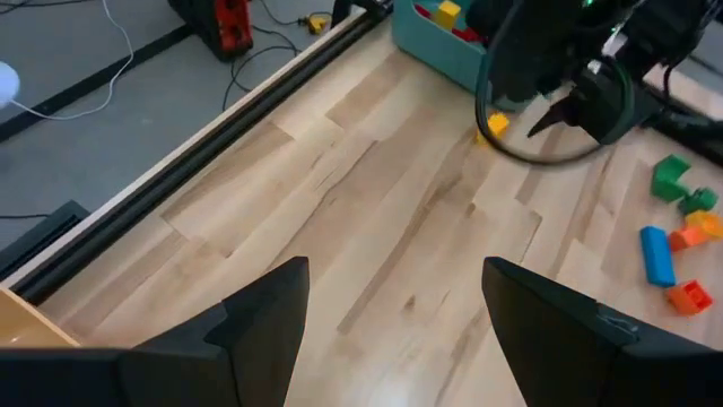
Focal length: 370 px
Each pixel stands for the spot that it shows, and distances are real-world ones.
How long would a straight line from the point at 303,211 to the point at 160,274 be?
Approximately 6.1 inches
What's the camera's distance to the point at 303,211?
Approximately 16.4 inches
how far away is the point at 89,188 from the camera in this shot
Approximately 49.3 inches
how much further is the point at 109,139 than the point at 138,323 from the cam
Approximately 39.7 inches
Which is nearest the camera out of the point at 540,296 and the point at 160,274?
The point at 540,296
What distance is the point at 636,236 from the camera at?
Approximately 18.9 inches
